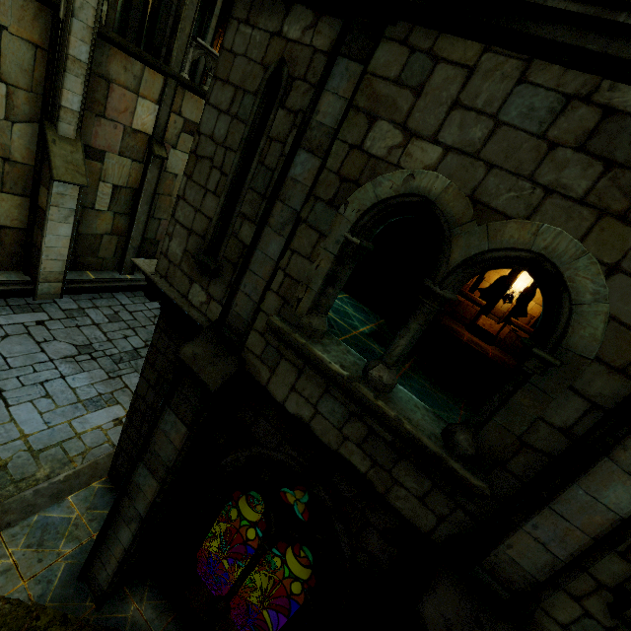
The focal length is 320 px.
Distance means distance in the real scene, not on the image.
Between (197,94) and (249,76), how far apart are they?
11099 mm

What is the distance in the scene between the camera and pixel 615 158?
2193 millimetres

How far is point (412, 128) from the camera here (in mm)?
2811

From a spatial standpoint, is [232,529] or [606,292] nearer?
[606,292]

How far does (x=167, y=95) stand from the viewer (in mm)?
11539

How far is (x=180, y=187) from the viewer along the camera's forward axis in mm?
4508

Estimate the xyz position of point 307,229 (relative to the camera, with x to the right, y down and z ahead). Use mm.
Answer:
(-92, -943, 3447)

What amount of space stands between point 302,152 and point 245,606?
7.69 metres

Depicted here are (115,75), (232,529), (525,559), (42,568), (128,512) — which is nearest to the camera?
(525,559)

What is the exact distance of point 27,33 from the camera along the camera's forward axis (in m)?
8.23

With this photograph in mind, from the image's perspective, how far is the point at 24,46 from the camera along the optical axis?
27.3 ft

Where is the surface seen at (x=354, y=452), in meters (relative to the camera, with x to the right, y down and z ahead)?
(0.43, 1.51, 3.49)

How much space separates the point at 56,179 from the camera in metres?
9.38

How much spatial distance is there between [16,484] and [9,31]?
430 inches

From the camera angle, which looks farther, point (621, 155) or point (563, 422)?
point (563, 422)

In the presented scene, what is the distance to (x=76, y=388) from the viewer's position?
8992mm

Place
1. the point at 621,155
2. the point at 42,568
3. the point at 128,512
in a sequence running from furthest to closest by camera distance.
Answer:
the point at 42,568
the point at 128,512
the point at 621,155

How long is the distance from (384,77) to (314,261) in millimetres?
1801

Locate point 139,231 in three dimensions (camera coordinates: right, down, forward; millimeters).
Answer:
(-7504, -3595, 13453)

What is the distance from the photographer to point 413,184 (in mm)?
2852

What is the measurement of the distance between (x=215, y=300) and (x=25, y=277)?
11030 mm

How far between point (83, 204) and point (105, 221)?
3.37 ft

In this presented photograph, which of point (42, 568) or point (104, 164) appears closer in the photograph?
point (42, 568)
